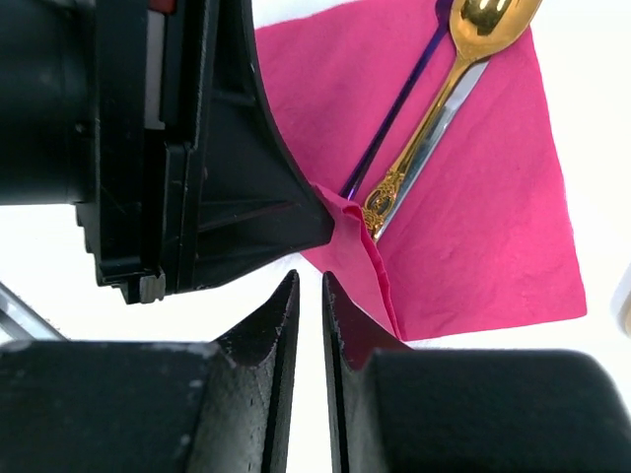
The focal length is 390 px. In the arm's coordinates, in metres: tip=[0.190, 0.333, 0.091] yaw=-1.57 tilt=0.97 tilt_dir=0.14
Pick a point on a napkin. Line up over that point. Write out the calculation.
Napkin: at (476, 253)
Going straight down, the gripper lands at: (337, 278)
Error right in the picture ≈ 0.077 m
Error up in the picture ≈ 0.015 m
Picture right, in the arm's axes = (cos(yaw), sin(yaw)) = (cos(-1.57), sin(-1.57)) = (0.001, -1.000)
Picture up, in the arm's axes = (-sin(yaw), cos(yaw)) = (1.000, 0.001)
Move = error right · picture right + error up · picture up = 0.077 · (0.001, -1.000) + 0.015 · (1.000, 0.001) = (0.015, -0.077) m
New position = tip + move = (0.190, 0.333) + (0.015, -0.077) = (0.205, 0.256) m
Distance to move = √(0.015² + (-0.077)²) = 0.078 m
Lined up to begin with (within 0.02 m)? 0.078 ≥ 0.02, so no
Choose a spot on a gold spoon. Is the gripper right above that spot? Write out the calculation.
Gold spoon: at (485, 27)
Going straight down, the gripper lands at: (337, 278)
Error right in the picture ≈ 0.079 m
Error up in the picture ≈ 0.130 m
Picture right, in the arm's axes = (cos(yaw), sin(yaw)) = (cos(-1.57), sin(-1.57)) = (0.001, -1.000)
Picture up, in the arm's axes = (-sin(yaw), cos(yaw)) = (1.000, 0.001)
Move = error right · picture right + error up · picture up = 0.079 · (0.001, -1.000) + 0.130 · (1.000, 0.001) = (0.130, -0.079) m
New position = tip + move = (0.190, 0.333) + (0.130, -0.079) = (0.320, 0.254) m
Distance to move = √(0.130² + (-0.079)²) = 0.152 m
Lined up (within 0.02 m)? 0.152 ≥ 0.02, so no
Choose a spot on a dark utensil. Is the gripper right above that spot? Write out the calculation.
Dark utensil: at (385, 130)
Going straight down, the gripper lands at: (337, 278)
Error right in the picture ≈ 0.028 m
Error up in the picture ≈ 0.086 m
Picture right, in the arm's axes = (cos(yaw), sin(yaw)) = (cos(-1.57), sin(-1.57)) = (0.001, -1.000)
Picture up, in the arm's axes = (-sin(yaw), cos(yaw)) = (1.000, 0.001)
Move = error right · picture right + error up · picture up = 0.028 · (0.001, -1.000) + 0.086 · (1.000, 0.001) = (0.086, -0.028) m
New position = tip + move = (0.190, 0.333) + (0.086, -0.028) = (0.276, 0.305) m
Distance to move = √(0.086² + (-0.028)²) = 0.090 m
Lined up (within 0.02 m)? 0.090 ≥ 0.02, so no
